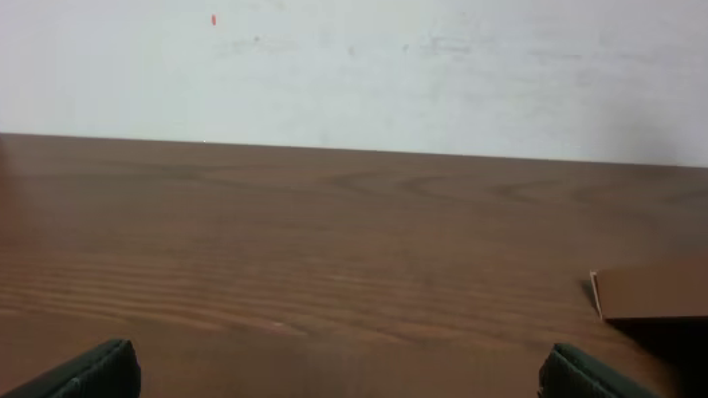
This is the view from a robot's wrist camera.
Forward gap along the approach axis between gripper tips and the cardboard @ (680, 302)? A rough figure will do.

~0.15 m

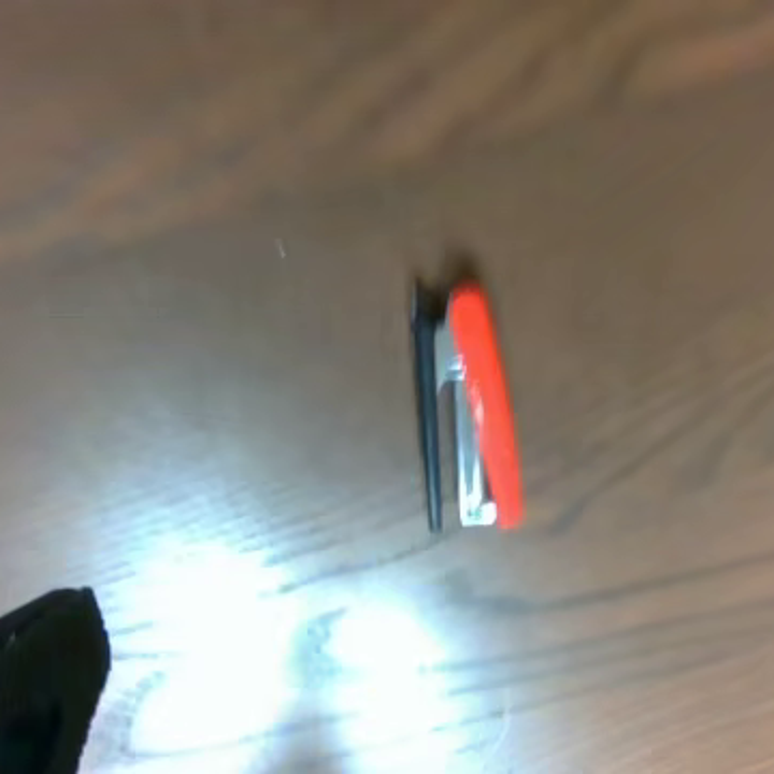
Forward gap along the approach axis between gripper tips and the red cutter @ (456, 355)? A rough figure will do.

~0.19 m

